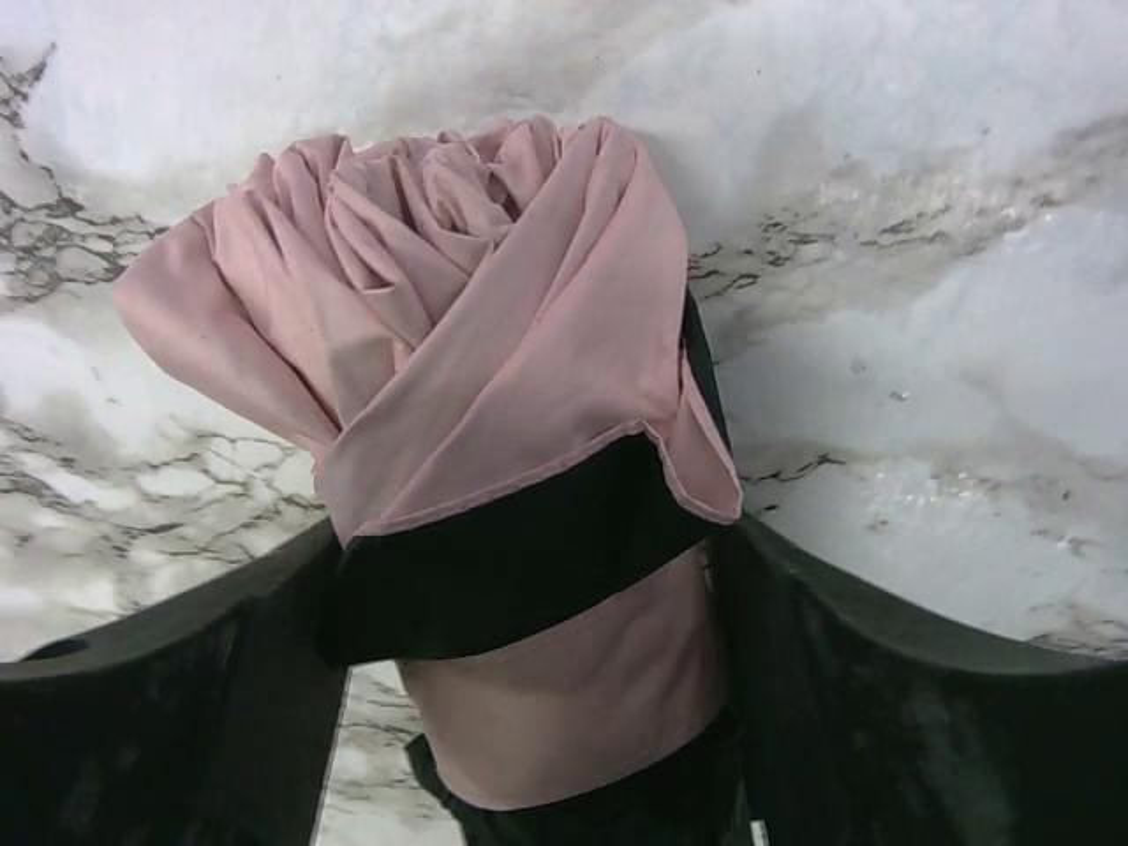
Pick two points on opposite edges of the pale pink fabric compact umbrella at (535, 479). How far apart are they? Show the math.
Actual size ≈ 12.0 cm
Opposite edges: (322, 137), (696, 735)
Size in the image = √((696 - 322)² + (735 - 137)²) = 705 px
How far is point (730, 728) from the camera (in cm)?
12.5
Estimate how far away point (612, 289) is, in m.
0.102
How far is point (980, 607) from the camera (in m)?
0.151
